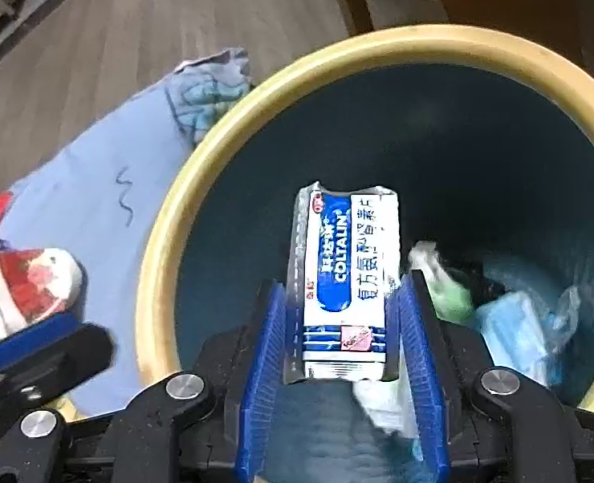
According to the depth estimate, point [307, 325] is 13 cm from the camera.
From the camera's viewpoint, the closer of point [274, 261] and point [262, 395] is point [262, 395].
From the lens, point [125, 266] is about 33 cm away.
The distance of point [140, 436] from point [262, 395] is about 3 cm.
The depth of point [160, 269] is 27 cm.
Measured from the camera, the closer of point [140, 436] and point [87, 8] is point [140, 436].
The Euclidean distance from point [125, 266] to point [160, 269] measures 7 cm.
